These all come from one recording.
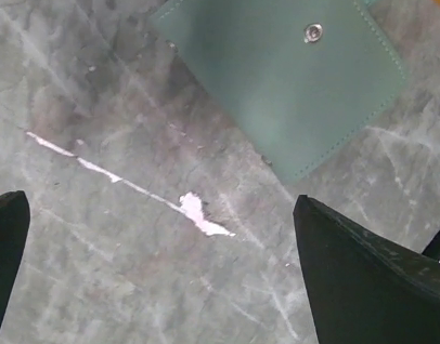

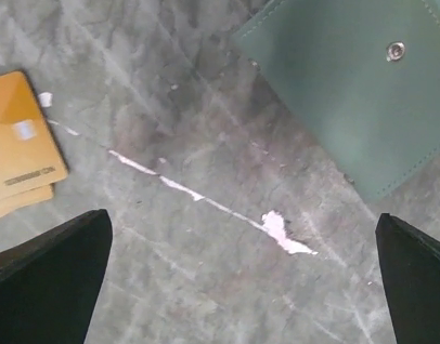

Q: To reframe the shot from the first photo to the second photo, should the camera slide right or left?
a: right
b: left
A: b
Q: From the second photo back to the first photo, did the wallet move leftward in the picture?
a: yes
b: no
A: a
